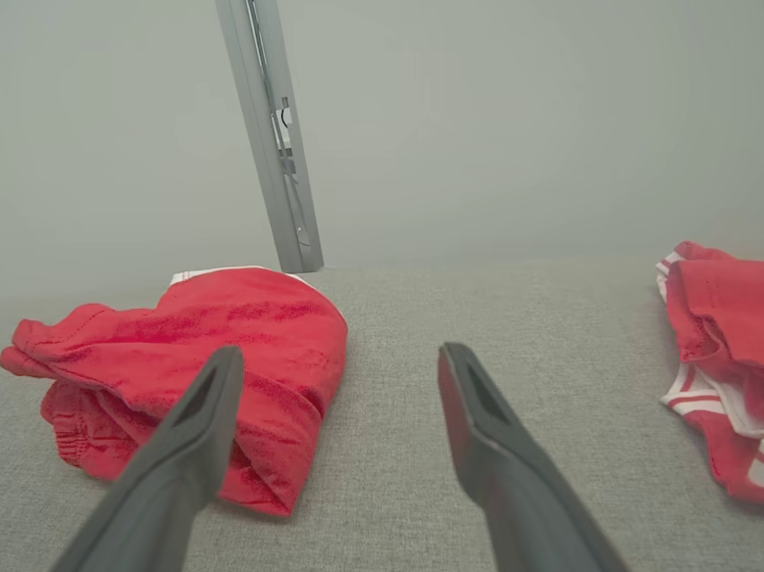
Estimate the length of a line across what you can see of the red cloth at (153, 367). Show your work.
Actual size ≈ 15.5 cm
Endpoints: (13, 338), (329, 404)
Apparent size = √((329 − 13)² + (404 − 338)²) = 323 px
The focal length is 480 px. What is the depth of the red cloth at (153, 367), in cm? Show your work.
Depth = focal length × actual size / apparent size = 480 × 15.5 / 323 = 23.0 cm
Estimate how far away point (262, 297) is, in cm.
29.1
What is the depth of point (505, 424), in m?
0.085
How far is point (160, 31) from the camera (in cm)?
64.1
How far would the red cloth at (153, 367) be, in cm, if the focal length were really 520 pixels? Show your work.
Depth = focal length × actual size / apparent size = 520 × 15.5 / 323 = 25.0 cm
